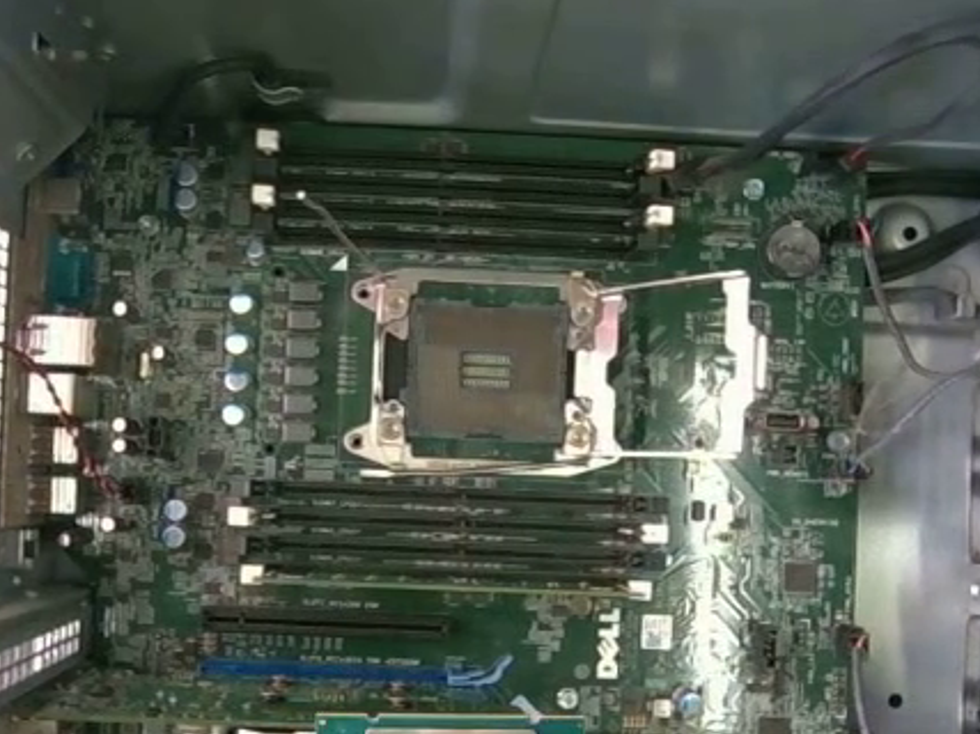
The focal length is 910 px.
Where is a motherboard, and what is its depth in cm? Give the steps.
Position in the image: (469, 420)
Edge pixels: (69, 530), (851, 536)
Span in the image = sqrt((851 - 69)**2 + (536 - 530)**2) = 782 px
Physical span ~ 29.3 cm
Depth = focal length * physical span / span in the image = 910 * 29.3 / 782 = 34.1 cm
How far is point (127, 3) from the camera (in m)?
0.262
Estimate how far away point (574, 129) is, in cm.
33.8
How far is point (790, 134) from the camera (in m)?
0.336
